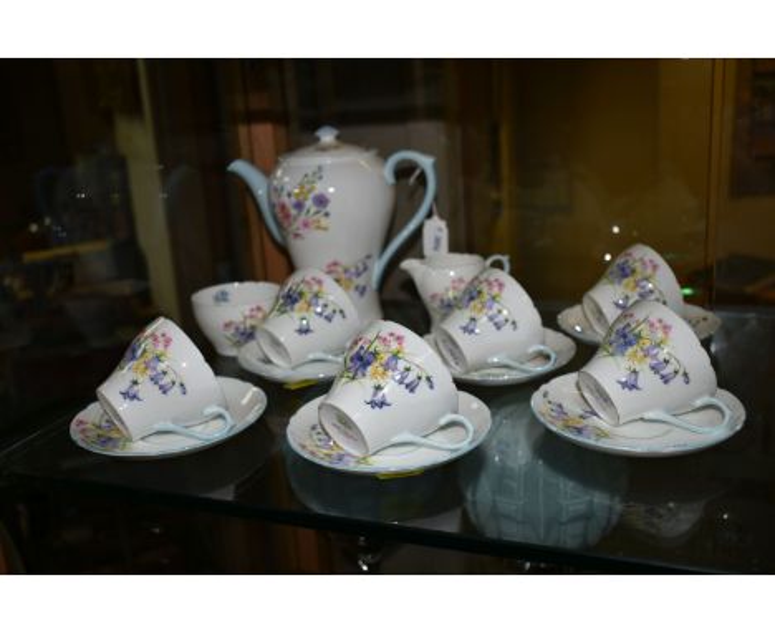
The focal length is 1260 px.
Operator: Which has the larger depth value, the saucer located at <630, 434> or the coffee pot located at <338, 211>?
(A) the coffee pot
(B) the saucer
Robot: A
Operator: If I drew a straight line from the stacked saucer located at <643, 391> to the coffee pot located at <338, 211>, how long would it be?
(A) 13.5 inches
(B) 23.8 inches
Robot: A
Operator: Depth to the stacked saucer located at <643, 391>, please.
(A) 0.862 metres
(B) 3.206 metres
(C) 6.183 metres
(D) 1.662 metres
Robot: A
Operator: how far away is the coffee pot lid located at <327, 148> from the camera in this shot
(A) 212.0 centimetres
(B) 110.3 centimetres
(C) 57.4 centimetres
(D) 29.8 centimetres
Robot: B
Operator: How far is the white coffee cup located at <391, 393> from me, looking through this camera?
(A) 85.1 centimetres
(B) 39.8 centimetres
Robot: A
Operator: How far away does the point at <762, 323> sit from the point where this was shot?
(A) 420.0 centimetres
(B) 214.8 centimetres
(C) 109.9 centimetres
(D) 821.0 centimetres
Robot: C
